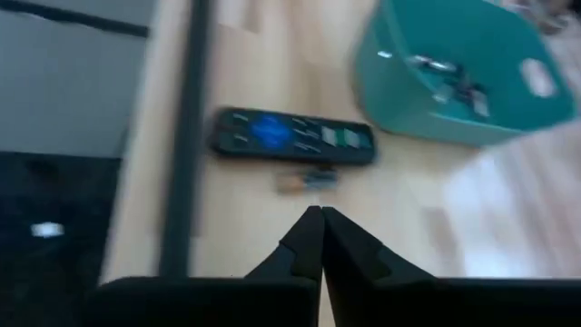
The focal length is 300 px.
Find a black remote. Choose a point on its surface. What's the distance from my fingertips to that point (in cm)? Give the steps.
Where the fingertips would meet: at (320, 218), depth ≈ 11.0 cm
Black remote: at (292, 137), depth ≈ 23.3 cm
Forward = object depth - fingertip depth = 23.3 - 11.0 = 12.3 cm
Right of the fingertips ≈ -1.0 cm
Down from the fingertips ≈ -4.2 cm
Distance = √(forward² + right² + down²) = √(12.3² + (-1.0)² + (-4.2)²) = 13.0 cm
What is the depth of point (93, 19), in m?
1.016
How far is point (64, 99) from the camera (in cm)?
87.4
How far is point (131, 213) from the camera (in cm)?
18.5
